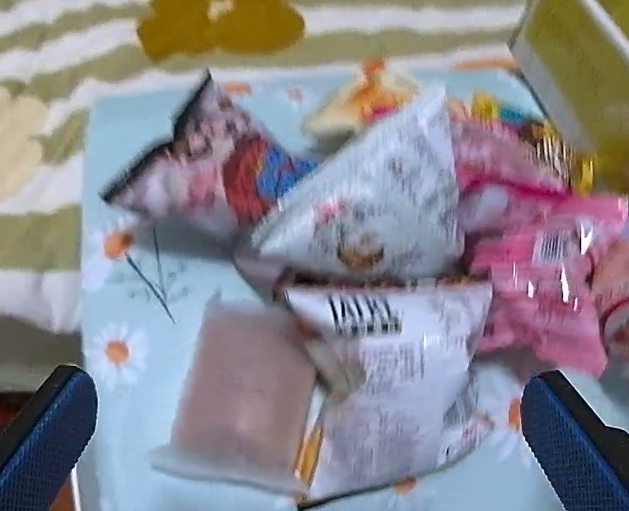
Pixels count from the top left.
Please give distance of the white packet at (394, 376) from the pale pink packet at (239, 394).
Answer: The segment joining the white packet at (394, 376) and the pale pink packet at (239, 394) has a length of 8.7 centimetres.
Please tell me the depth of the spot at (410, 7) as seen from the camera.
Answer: From where the picture was taken, the spot at (410, 7) is about 77.6 centimetres away.
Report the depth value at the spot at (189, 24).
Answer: The z-distance from the camera to the spot at (189, 24) is 68.7 centimetres.
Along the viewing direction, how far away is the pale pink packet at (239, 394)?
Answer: The estimated depth of the pale pink packet at (239, 394) from the camera is 25.9 centimetres.
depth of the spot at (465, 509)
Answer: The distance from the camera to the spot at (465, 509) is 26.3 centimetres.
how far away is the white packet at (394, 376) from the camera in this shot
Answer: In camera coordinates, the white packet at (394, 376) has a depth of 21.8 centimetres.
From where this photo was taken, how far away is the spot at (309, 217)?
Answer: Judging by eye, the spot at (309, 217) is 23.1 centimetres from the camera.
